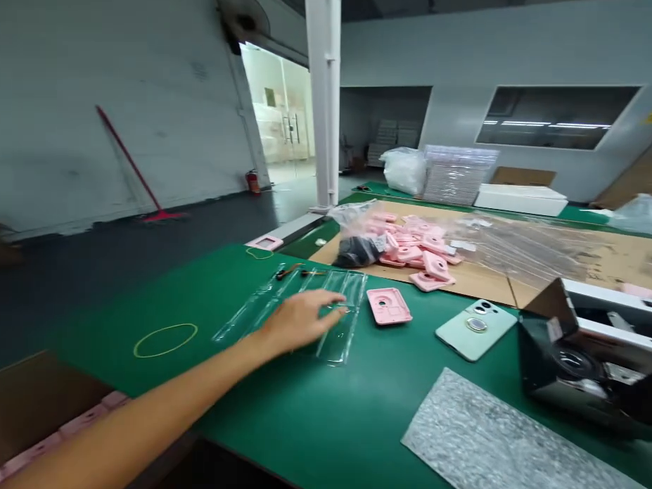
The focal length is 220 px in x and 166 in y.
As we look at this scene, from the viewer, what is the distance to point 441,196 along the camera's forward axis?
110.2cm

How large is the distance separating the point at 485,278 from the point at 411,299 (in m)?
0.219

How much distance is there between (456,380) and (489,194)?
3.843 ft

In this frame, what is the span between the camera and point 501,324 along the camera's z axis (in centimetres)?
36.0

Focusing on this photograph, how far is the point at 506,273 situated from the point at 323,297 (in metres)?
0.484

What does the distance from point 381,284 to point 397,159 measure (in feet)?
3.651

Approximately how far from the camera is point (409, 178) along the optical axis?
1240 millimetres

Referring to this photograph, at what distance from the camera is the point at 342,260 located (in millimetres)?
568

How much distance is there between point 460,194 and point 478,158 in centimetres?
23.0

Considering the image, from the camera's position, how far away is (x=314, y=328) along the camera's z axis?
0.997 ft

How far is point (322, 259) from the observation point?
0.623 metres

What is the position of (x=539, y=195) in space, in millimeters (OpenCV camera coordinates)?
(1104, -337, 960)

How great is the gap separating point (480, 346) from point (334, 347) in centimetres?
24.7

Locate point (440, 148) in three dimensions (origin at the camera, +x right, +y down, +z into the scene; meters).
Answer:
(0.559, -0.621, 0.989)

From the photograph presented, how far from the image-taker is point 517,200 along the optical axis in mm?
982

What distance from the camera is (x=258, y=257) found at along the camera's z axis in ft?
2.092

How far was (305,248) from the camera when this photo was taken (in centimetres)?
69.6

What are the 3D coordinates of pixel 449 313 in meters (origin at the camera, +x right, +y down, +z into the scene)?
(0.244, 0.181, 0.396)
